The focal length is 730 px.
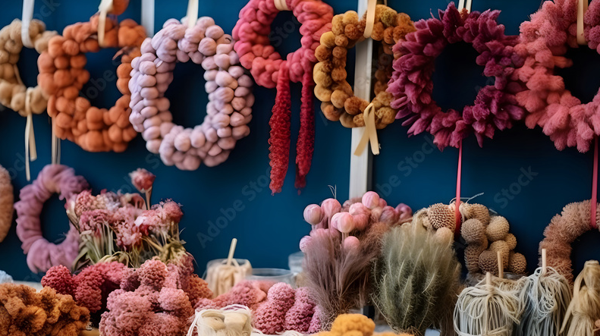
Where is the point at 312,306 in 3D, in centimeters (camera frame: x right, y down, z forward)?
(3, 34, 178)

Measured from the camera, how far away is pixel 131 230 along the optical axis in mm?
1965

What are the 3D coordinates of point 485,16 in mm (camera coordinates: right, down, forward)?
(447, -366, 1751)

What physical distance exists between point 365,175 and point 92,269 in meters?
0.75

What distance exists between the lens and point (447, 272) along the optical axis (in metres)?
1.64

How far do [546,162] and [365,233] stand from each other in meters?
0.50

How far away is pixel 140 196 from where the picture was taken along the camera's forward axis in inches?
85.7

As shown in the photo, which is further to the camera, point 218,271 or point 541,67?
point 218,271

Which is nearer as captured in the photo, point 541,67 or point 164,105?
point 541,67

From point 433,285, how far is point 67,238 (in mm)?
1174

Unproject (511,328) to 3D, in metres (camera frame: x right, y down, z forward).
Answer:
(0.45, 0.34, 1.55)

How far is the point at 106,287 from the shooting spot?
6.01 ft

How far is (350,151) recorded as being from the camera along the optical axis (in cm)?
202

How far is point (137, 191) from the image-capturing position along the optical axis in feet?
7.46

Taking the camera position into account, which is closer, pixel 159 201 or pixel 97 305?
pixel 97 305

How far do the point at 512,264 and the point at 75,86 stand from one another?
1.36 m

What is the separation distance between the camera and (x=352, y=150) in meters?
2.00

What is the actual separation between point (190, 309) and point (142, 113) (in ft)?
2.03

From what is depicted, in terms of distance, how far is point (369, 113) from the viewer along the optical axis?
1901mm

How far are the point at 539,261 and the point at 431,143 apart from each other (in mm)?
410

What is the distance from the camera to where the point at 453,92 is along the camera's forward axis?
75.3 inches
